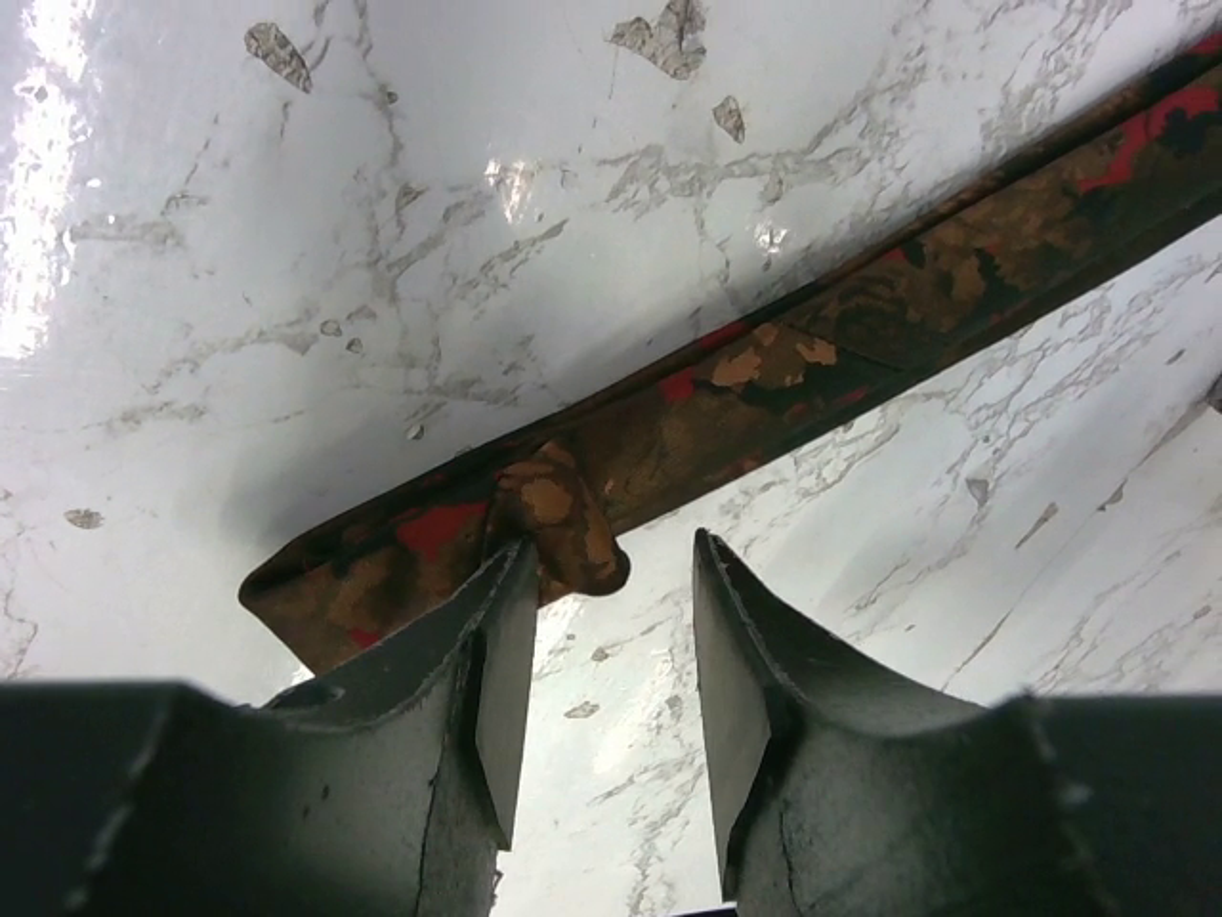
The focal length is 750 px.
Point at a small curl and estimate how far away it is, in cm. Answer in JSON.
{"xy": [558, 532], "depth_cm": 15.3}
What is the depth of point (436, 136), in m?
0.127
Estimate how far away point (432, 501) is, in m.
0.160
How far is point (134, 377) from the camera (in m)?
0.132
